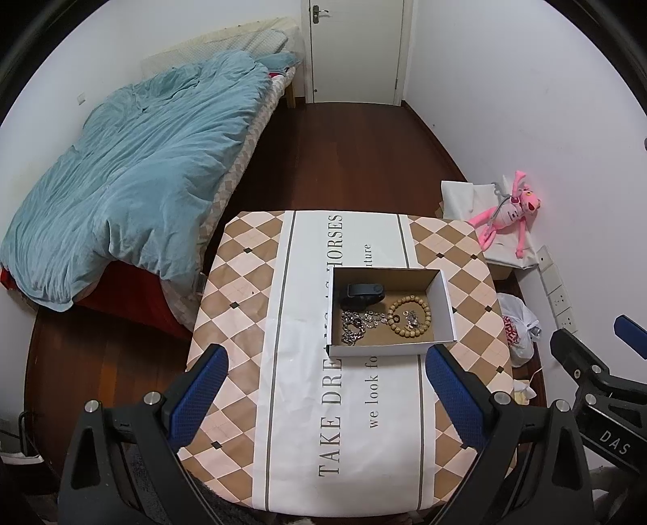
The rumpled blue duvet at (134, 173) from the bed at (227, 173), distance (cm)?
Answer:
Approx. 28 centimeters
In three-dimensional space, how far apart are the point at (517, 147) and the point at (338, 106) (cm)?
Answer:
Approx. 176 centimeters
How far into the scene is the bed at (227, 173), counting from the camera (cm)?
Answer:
Approx. 62 centimeters
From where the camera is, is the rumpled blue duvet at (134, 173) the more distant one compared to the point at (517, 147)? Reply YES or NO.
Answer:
NO
